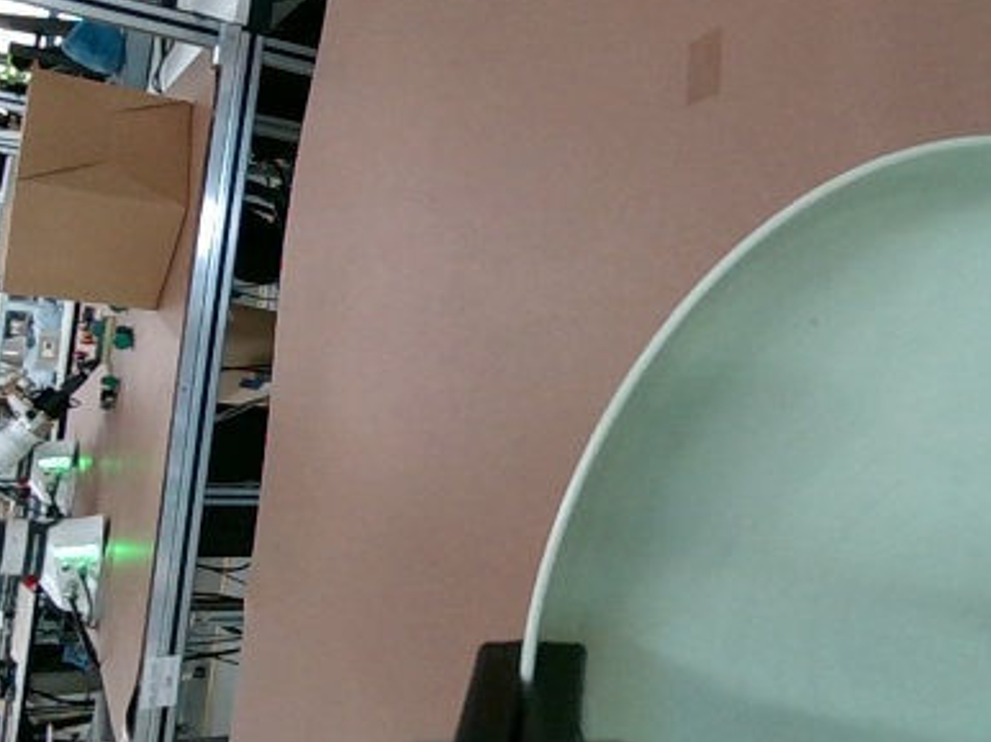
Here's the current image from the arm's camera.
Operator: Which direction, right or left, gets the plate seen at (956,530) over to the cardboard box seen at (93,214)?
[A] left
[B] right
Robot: A
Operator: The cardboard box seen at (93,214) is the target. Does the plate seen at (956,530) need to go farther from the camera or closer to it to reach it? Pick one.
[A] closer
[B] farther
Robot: B
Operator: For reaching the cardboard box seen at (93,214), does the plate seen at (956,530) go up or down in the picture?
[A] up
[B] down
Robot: A
